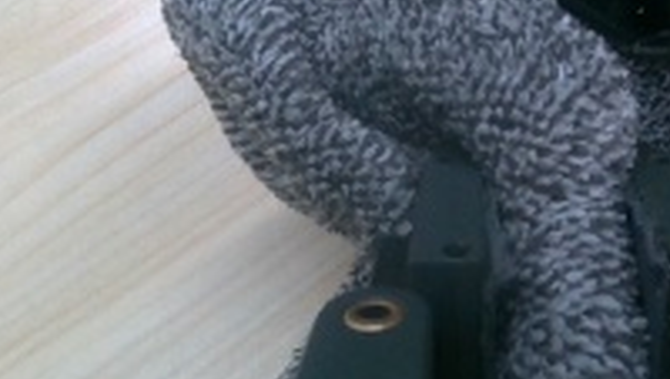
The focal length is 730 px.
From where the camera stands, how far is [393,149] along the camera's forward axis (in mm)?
102

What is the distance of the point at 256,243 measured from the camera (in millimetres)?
190

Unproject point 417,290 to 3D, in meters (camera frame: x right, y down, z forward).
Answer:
(0.009, 0.011, 0.077)

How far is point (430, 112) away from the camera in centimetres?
9.7

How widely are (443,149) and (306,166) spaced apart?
0.020 meters

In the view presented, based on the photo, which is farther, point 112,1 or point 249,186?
point 112,1

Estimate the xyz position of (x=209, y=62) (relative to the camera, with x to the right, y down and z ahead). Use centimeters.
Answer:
(-1.8, -1.9, 11.5)

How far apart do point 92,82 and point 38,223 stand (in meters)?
0.045

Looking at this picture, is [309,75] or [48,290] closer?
[309,75]

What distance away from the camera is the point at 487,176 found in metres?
0.093

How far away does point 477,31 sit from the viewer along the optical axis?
0.094 metres

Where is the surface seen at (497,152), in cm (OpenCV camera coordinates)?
(2.1, -0.5, 9.2)

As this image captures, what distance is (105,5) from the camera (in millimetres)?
240

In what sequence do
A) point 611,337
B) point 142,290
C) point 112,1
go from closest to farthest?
point 611,337 < point 142,290 < point 112,1

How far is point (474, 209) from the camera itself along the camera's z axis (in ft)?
0.278

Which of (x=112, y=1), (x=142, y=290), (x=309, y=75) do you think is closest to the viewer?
(x=309, y=75)

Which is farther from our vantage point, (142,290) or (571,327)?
(142,290)

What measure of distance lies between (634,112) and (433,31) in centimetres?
2.9

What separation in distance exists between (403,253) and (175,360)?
10.7cm

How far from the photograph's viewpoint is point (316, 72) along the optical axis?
10.4 cm

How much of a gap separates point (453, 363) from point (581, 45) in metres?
0.044

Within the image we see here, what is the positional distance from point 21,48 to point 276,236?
4.12 inches

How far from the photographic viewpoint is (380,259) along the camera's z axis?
3.39 inches
